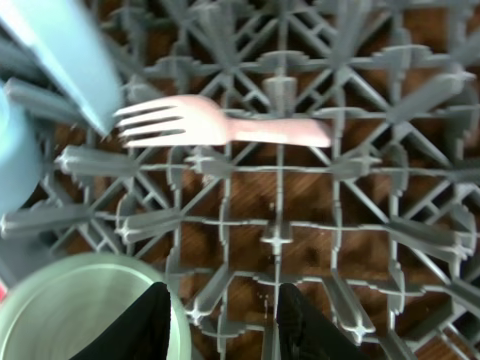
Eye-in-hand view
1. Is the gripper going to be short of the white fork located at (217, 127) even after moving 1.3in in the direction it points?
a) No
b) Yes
b
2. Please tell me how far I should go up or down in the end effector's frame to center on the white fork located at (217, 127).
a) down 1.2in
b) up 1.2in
b
